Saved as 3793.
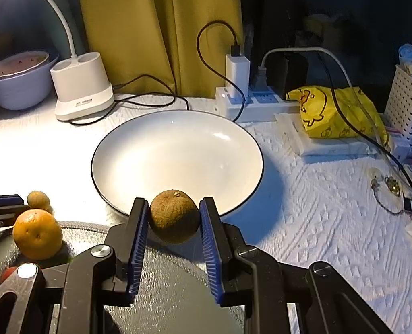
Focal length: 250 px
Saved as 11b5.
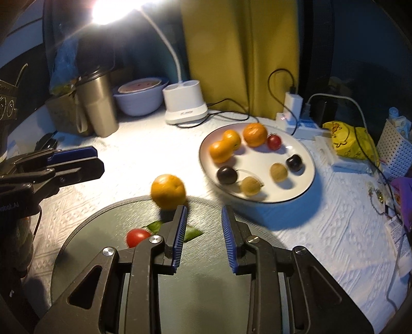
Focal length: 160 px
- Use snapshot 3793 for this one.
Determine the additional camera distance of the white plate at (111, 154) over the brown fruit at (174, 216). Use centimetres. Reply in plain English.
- Seen from the camera, the white plate at (111, 154) lies further off than the brown fruit at (174, 216) by about 15.8 cm.
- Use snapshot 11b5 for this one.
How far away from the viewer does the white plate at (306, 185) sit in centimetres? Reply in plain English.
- Seen from the camera, the white plate at (306, 185) lies at a depth of 17.7 cm.
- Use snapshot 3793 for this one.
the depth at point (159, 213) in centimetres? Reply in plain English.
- The camera depth at point (159, 213) is 11.0 cm.
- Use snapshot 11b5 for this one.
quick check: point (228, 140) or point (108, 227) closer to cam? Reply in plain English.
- Of point (228, 140) and point (108, 227), the camera is closer to point (108, 227).
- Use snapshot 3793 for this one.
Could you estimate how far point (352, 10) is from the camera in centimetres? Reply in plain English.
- From the lens, point (352, 10) is about 34.6 cm away.
